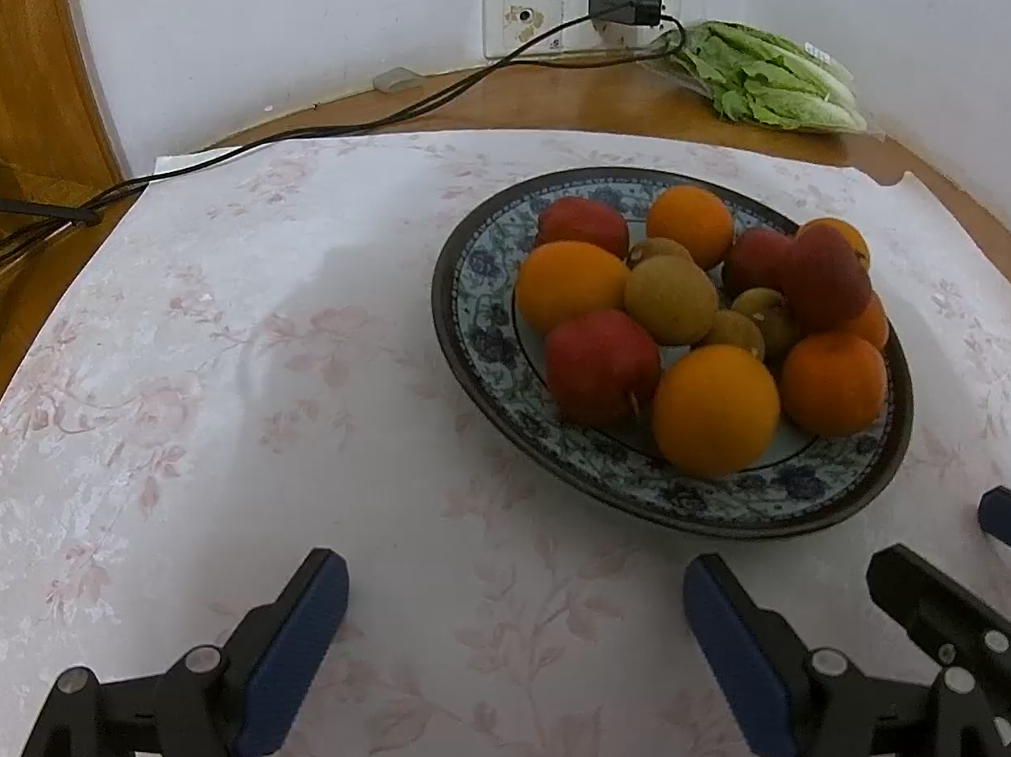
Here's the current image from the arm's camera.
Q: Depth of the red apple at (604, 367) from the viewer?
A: 4.8 inches
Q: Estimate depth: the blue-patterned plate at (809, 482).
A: 5.0 inches
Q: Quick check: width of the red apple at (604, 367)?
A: 1.2 inches
